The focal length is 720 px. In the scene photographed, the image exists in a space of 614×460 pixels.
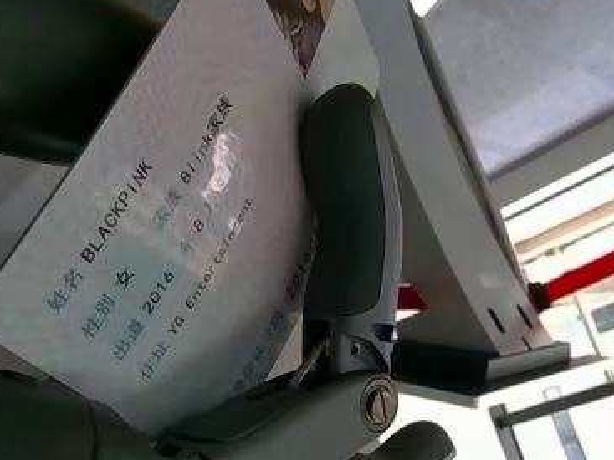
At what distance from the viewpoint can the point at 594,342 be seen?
145.50 inches

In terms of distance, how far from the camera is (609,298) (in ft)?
12.057

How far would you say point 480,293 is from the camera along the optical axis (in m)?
1.219

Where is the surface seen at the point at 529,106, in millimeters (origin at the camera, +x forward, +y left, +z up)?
(3033, -937, 519)

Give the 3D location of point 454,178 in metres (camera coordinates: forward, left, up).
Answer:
(1.379, -0.282, 0.098)

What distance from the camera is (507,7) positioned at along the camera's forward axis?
2241 mm

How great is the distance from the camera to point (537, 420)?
12.554ft

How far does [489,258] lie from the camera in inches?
51.97

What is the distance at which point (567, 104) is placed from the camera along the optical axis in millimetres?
3131

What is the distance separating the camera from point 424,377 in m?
1.137

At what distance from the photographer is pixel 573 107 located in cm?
320.6
